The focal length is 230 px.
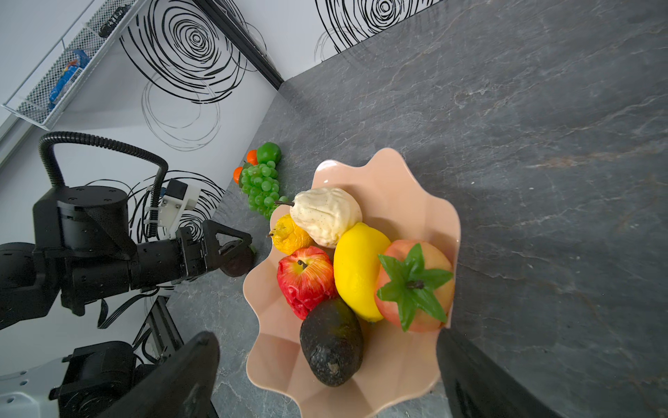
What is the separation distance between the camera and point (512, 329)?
176 mm

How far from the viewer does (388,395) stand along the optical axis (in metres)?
0.165

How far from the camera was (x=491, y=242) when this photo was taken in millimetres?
209

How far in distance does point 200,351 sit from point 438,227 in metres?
0.170

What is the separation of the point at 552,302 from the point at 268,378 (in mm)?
242

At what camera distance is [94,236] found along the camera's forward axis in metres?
0.251

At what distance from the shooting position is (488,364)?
7.1 cm

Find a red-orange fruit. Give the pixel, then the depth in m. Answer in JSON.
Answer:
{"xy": [416, 286], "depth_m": 0.133}

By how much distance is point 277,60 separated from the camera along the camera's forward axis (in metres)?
0.771

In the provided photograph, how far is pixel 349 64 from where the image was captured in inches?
20.88

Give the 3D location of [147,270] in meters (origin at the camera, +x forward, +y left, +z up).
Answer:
(0.300, 0.229, -0.076)

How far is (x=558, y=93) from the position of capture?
8.92 inches

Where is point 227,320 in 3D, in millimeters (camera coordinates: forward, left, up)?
(406, 172, -184)

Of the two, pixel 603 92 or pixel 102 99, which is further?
pixel 102 99

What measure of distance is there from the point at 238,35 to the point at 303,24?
0.230 metres

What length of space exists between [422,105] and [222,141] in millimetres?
611

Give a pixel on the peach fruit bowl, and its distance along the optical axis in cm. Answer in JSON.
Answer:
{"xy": [397, 380], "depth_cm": 16.8}

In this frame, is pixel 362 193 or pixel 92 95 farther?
pixel 92 95

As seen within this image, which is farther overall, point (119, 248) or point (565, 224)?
point (119, 248)
